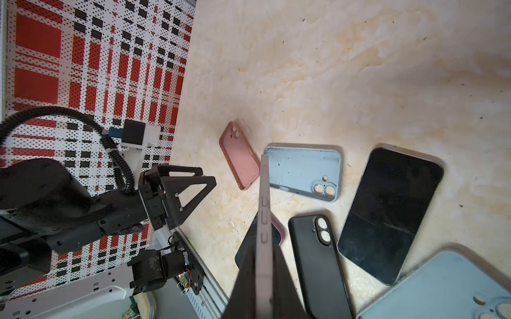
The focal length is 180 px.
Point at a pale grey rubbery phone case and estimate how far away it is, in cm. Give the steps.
Pixel: (302, 167)
Opposite edges: (300, 194), (303, 147)
Span in the image = sqrt((303 - 300)^2 + (194 - 147)^2) = 47 px
Real span: about 7.6 cm
Depth = focal length * real span / span in the image = 180 * 7.6 / 47 = 29.1 cm
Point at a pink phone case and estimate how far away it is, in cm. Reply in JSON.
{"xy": [242, 160], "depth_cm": 40.9}
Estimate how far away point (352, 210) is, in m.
0.244
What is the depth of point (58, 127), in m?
0.512
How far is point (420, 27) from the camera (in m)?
0.211
